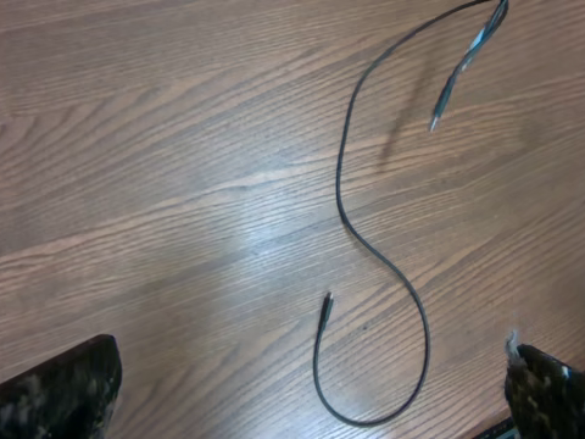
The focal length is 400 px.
**Question:** Determine whether the surface at (468, 103) or the surface at (135, 120) is closer to the camera. Tell me briefly.
**Answer:** It looks like the surface at (135, 120) is nearer.

**Question:** please estimate depth for the surface at (168, 168)
Tell me briefly.
**Answer:** 41.9 cm.

**Question:** What's the distance to the surface at (140, 199) from the camera position? Tell me briefly.
**Answer:** About 41.1 cm from the camera.

